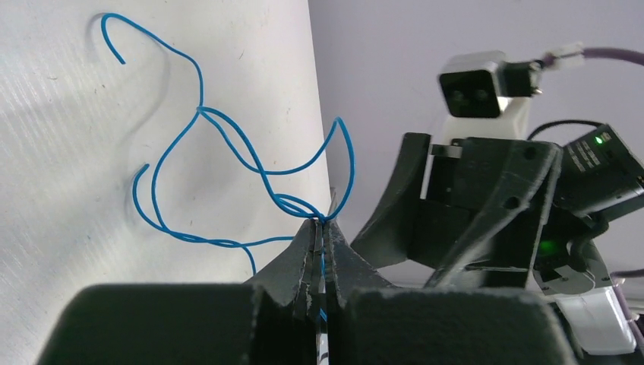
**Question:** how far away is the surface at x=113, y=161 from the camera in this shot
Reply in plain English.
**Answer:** The camera is 6.2 inches from the surface at x=113, y=161.

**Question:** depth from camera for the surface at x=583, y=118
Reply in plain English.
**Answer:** Roughly 22.1 inches from the viewpoint.

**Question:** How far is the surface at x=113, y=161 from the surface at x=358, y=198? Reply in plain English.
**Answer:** ~22.8 inches

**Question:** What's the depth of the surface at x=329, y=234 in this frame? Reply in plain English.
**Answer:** Estimated at 4.6 inches.

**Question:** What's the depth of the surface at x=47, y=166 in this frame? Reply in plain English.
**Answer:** Around 5.0 inches.

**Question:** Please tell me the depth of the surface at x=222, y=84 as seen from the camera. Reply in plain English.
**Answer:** Maybe 10.3 inches.

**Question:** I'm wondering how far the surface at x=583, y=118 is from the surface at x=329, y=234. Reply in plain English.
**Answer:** They're about 25.2 inches apart.

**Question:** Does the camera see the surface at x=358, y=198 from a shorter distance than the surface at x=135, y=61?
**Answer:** nope

